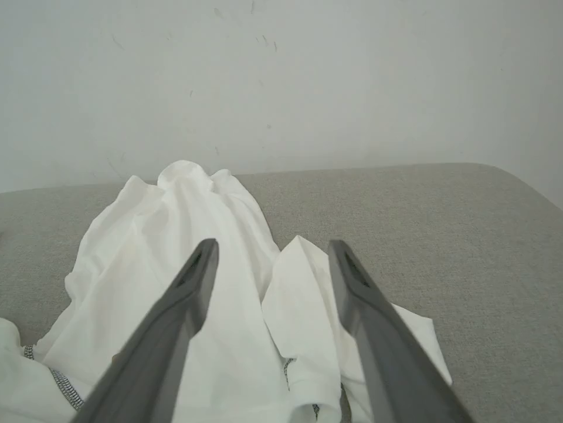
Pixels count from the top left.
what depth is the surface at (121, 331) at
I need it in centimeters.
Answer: 26.3
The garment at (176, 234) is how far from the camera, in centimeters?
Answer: 36.1
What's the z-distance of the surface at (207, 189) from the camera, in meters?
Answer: 0.447
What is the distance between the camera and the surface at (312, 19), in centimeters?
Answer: 50.8
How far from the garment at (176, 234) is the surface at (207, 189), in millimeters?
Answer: 108
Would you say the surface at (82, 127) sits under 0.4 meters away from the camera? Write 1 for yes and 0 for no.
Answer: 0
